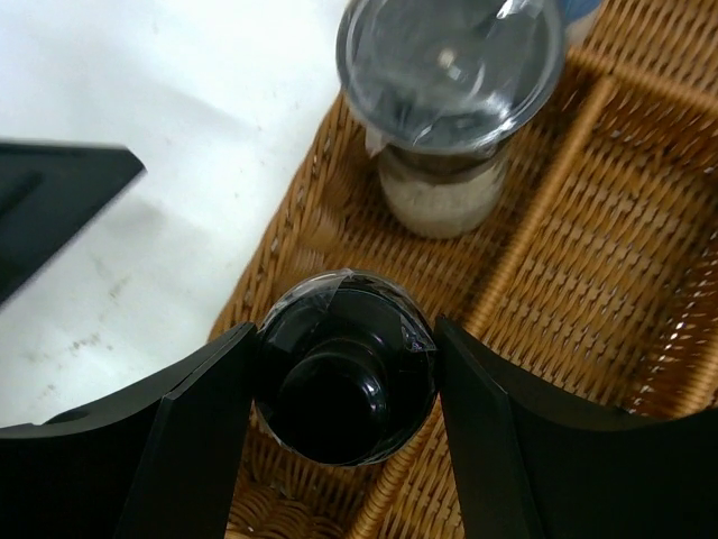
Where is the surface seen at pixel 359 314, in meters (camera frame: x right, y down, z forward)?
(0.000, 0.012, 0.129)

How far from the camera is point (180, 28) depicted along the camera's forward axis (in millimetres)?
308

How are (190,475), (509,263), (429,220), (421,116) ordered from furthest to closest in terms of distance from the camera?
(429,220), (509,263), (421,116), (190,475)

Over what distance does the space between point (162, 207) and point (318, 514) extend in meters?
0.21

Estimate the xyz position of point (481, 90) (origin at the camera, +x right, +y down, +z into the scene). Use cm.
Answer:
(3.2, -4.8, 11.5)

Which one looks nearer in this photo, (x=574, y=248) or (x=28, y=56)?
(x=574, y=248)

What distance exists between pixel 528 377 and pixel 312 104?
236 millimetres

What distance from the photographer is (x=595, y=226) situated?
0.747 feet

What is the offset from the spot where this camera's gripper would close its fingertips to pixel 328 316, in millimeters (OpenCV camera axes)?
(-5, -7, -20)

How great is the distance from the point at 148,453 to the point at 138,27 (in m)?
0.34

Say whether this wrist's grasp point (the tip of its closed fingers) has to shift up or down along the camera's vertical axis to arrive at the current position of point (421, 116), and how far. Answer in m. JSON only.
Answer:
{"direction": "up", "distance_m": 0.061}

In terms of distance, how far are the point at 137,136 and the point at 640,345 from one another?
0.33 metres

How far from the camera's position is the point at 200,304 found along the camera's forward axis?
11.03 inches

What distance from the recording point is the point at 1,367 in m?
0.31

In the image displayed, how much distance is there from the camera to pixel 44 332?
11.95 inches

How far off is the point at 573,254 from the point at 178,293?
23.6 cm

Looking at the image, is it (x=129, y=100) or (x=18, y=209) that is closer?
(x=18, y=209)

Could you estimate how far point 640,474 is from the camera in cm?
4.2

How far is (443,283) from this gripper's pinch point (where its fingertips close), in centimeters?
10.5

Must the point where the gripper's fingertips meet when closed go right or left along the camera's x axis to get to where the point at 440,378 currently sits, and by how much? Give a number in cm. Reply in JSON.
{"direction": "right", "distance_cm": 2.8}

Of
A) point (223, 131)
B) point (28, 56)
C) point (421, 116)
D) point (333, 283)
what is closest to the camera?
point (421, 116)

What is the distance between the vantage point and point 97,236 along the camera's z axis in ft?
0.99

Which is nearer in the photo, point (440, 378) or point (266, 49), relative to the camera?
point (440, 378)

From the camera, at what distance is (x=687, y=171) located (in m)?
0.22

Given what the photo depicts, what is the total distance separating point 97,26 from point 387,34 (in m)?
0.31

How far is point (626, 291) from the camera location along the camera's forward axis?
0.722 ft

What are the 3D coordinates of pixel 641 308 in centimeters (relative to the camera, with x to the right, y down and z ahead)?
(14.0, 1.7, 21.8)
